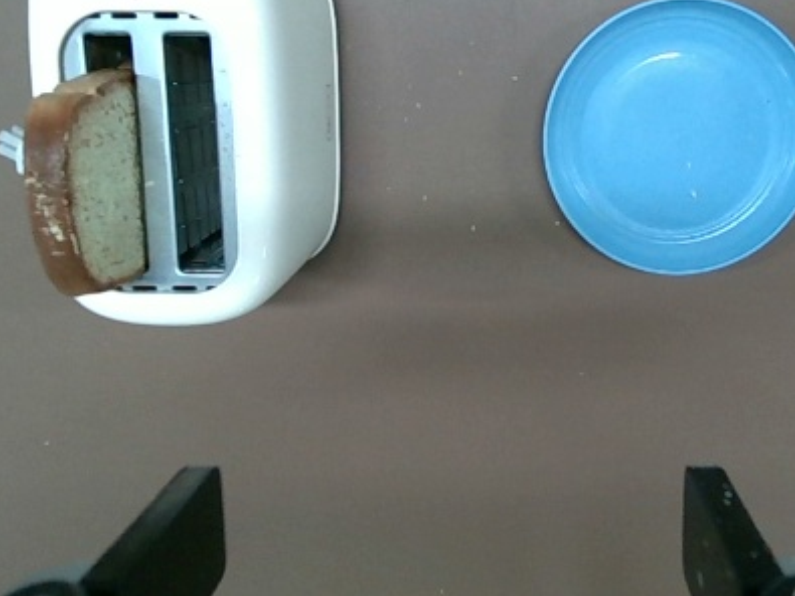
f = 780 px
Give me the in-plane correction for aiming the gripper at the toaster near [278, 99].
113 mm left; 87 mm up
how far in front of the tool tip is the toaster near [278, 99], along the approach
265 mm
